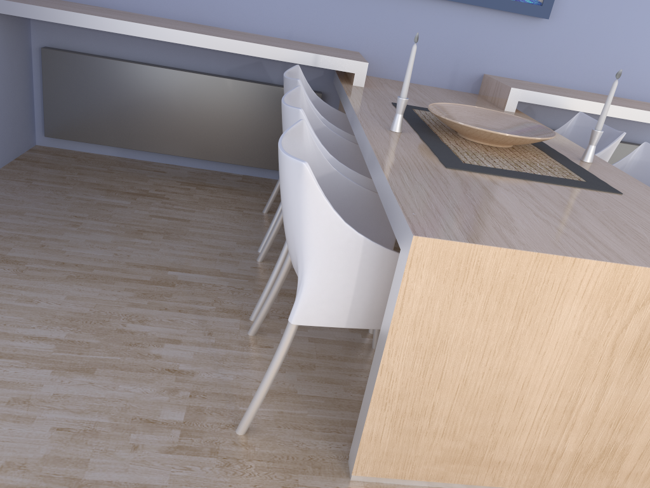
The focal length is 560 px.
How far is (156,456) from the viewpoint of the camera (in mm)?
1451

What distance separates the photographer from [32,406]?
1.53 metres

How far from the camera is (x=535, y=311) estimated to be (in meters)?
1.29

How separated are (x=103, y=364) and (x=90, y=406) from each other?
19 cm

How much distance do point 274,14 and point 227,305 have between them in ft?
5.99

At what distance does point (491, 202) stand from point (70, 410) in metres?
1.27

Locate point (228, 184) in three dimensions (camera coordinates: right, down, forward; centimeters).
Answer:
(-57, -35, 334)

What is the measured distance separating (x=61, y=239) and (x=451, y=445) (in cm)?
181

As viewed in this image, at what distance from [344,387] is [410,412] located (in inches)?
18.1

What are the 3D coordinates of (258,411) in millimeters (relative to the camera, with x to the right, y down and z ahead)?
(-198, 494, 1662)

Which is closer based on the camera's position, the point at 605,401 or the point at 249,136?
the point at 605,401

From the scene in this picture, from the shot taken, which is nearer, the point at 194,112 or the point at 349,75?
the point at 349,75

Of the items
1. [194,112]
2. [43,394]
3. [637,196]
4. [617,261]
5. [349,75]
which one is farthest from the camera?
[194,112]

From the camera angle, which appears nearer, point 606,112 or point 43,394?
point 43,394

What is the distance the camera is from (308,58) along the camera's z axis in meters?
2.83

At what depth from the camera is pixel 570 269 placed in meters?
1.25

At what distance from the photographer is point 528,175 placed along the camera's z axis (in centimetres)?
181

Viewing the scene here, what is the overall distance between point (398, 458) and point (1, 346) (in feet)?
4.06

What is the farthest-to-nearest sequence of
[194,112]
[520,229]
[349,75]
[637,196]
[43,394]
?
1. [194,112]
2. [349,75]
3. [637,196]
4. [43,394]
5. [520,229]

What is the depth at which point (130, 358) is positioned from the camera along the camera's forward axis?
1.78 m

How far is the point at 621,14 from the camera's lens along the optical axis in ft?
10.7

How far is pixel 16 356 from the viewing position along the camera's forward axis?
1.70 meters

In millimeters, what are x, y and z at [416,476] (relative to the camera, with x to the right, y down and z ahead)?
(243, 618, 1494)
